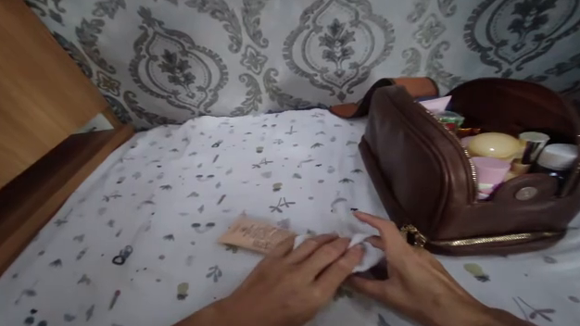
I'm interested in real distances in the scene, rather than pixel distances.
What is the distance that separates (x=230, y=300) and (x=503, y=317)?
0.740 ft

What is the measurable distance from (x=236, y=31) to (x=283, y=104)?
21.8 cm

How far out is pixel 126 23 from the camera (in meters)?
0.566

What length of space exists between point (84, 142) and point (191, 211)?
0.435 m

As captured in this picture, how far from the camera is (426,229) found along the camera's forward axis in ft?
1.022

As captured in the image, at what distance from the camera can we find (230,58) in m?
0.620

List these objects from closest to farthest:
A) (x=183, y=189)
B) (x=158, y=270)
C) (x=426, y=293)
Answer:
1. (x=426, y=293)
2. (x=158, y=270)
3. (x=183, y=189)

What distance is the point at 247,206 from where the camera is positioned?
44.6 centimetres

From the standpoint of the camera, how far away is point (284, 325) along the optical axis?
240 mm

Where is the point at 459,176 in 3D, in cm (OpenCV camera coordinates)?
(14.7, 1.5, 26.3)

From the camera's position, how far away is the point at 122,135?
71.1 cm

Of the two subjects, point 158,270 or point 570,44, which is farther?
point 570,44

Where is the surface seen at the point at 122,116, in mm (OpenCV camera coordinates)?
(-437, -159, 741)

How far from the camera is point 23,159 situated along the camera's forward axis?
0.469 m

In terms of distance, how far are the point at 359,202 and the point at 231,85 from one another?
18.19 inches

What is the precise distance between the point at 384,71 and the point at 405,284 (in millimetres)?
567

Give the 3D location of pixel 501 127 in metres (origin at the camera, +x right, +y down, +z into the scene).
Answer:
(0.282, -0.063, 0.410)

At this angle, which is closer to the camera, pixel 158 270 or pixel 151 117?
pixel 158 270

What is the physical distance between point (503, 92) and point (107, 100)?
0.780m

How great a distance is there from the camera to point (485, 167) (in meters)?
0.265

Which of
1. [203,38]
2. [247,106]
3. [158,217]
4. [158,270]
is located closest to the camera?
[158,270]

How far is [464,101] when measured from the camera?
1.490 ft

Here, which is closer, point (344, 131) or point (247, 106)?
point (344, 131)
